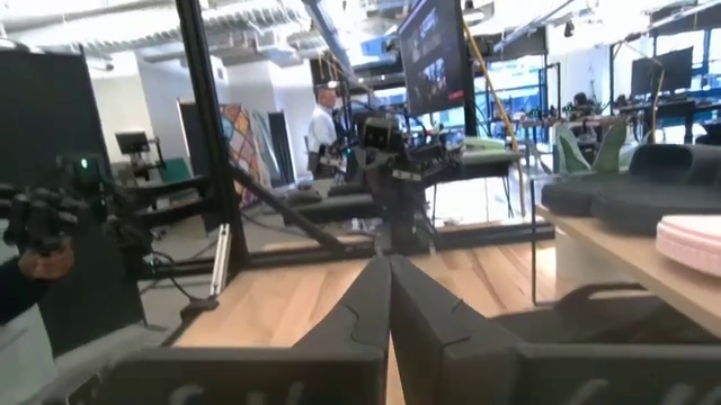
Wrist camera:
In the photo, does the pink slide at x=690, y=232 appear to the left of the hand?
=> no
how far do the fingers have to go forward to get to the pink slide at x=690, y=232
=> 11.6 cm
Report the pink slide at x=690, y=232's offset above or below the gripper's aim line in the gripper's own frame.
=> down 4.2 cm
